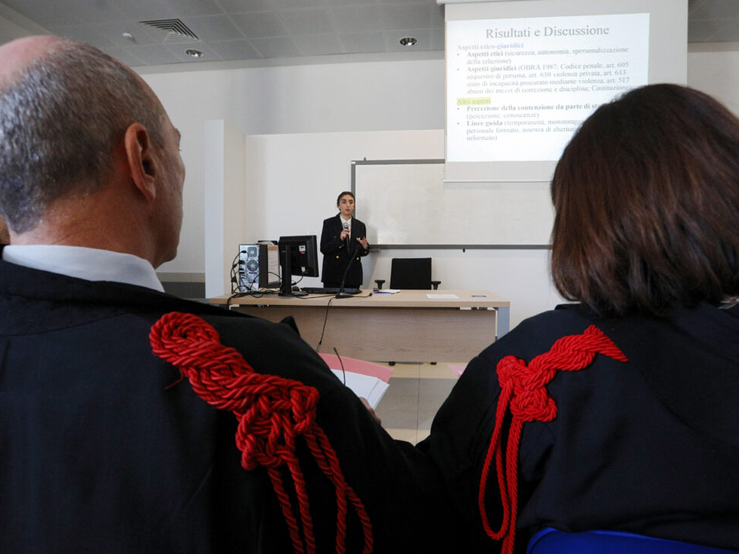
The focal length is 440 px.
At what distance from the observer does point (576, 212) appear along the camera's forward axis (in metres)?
0.61

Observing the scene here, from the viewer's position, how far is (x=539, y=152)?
3.89m

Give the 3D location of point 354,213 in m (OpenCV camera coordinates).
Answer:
(-0.17, -0.71, 4.83)

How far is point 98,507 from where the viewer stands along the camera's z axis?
41cm

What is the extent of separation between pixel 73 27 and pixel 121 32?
0.46m

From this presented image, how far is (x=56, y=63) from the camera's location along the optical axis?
49cm

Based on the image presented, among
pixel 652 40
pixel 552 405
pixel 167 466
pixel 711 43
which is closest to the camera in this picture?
pixel 167 466

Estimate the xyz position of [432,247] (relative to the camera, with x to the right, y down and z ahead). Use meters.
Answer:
(0.68, -0.33, 4.77)

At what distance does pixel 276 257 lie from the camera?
10.0ft

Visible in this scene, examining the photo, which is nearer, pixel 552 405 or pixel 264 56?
pixel 552 405

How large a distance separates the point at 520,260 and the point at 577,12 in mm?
2312

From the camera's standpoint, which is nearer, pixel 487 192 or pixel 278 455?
pixel 278 455

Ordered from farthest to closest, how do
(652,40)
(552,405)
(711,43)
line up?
(711,43) → (652,40) → (552,405)

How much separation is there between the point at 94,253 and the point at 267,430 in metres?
0.29

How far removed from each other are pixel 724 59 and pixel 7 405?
634cm

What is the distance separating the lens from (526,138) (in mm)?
3872

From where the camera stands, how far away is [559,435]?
0.54m

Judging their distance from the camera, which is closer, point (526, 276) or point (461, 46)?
point (461, 46)

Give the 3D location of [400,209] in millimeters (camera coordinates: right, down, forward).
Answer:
(336, -743, 4800)

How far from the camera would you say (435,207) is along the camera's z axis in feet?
15.6

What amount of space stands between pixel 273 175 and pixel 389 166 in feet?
4.35

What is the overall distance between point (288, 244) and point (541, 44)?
2867mm

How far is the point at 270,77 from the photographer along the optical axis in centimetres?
516
